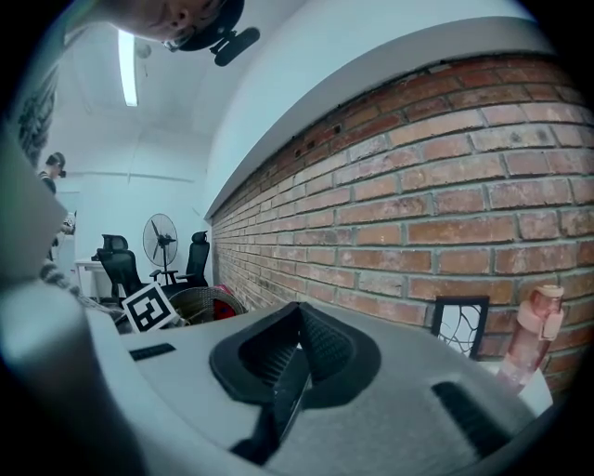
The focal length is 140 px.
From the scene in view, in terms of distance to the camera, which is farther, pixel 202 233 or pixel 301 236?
pixel 202 233

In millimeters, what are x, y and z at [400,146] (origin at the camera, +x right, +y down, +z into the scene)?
(238, -207, 253)

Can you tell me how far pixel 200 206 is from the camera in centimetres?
217.8

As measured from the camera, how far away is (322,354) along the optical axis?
0.074m

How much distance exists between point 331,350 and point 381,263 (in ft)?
0.936

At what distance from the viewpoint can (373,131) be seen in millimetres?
298

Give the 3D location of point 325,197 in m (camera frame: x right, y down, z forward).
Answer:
(0.082, -0.117, 0.426)

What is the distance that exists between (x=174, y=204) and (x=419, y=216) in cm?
293.8

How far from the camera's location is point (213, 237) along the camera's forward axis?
1987 millimetres

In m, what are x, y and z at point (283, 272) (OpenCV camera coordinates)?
(-0.066, 0.162, 0.583)

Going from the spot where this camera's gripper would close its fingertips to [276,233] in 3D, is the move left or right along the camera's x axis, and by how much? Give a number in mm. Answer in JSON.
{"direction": "left", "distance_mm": 98}

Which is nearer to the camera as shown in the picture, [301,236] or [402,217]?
[402,217]

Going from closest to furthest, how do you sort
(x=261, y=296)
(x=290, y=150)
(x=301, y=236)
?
(x=301, y=236), (x=290, y=150), (x=261, y=296)

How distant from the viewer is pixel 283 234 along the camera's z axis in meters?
0.591

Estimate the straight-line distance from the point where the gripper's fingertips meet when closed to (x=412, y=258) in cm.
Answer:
28.1

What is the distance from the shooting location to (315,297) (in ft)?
1.460

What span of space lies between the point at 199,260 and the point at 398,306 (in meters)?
1.996

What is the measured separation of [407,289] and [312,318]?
28.1 centimetres

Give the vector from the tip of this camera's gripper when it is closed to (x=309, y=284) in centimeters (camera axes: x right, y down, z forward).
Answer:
(4.3, 11.7, 36.0)

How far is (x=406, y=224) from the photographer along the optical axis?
257mm

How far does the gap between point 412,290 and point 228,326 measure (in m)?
0.335

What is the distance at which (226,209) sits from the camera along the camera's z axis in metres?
1.369

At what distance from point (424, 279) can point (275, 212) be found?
0.594 m

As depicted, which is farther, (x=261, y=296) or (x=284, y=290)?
(x=261, y=296)

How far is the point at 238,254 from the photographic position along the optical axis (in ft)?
3.388

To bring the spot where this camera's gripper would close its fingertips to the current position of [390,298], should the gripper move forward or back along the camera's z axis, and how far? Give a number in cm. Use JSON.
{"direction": "forward", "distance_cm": 16.6}

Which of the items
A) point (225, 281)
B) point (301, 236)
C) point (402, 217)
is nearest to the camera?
point (402, 217)
